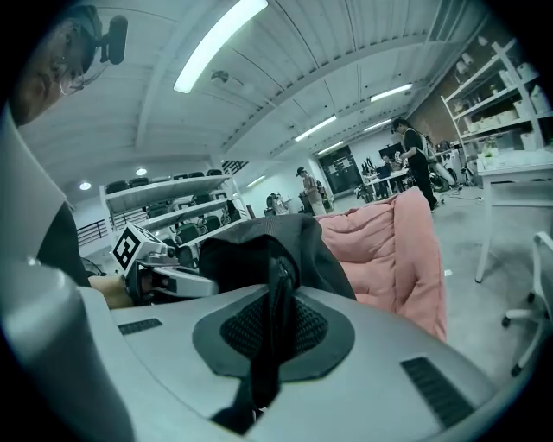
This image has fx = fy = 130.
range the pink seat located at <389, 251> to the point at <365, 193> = 4.39 metres
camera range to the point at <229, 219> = 2.18 metres
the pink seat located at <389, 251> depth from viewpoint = 0.43 metres
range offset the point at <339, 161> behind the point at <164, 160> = 3.23 metres
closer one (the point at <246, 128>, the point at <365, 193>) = the point at <246, 128>
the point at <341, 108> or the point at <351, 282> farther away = the point at <341, 108>
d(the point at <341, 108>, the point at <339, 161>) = 2.60 metres
